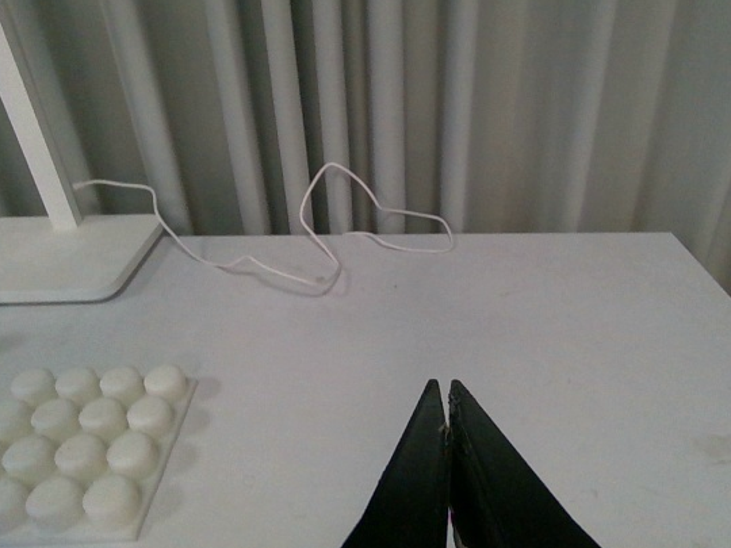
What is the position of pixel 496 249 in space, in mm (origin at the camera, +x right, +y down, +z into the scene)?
(139, -26, 567)

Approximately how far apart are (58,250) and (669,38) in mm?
654

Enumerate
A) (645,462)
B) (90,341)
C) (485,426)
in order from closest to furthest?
(485,426) < (645,462) < (90,341)

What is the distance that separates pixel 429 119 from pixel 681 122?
27.5cm

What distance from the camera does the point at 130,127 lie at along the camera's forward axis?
0.610 metres

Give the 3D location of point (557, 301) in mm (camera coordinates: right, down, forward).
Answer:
(174, 25, 482)

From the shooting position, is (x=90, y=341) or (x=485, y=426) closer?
(x=485, y=426)

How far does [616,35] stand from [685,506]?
0.439 metres

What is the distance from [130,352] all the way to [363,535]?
0.427 metres

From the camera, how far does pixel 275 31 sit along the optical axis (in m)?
0.514

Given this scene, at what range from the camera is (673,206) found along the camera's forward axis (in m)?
0.615

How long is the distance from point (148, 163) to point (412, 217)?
11.79 inches

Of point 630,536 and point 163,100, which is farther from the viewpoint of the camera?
point 163,100

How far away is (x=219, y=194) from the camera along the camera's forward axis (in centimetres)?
64.7

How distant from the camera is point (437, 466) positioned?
75mm

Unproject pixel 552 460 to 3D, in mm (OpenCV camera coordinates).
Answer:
(118, 118, 334)

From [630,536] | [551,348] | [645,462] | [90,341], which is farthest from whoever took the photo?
[90,341]

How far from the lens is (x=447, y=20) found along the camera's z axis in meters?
0.519

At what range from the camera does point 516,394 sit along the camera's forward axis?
386 millimetres

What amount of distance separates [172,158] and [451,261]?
0.327m

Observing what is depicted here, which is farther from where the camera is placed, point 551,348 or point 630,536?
point 551,348

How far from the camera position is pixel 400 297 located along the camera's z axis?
1.631ft

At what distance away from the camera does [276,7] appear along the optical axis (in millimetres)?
502
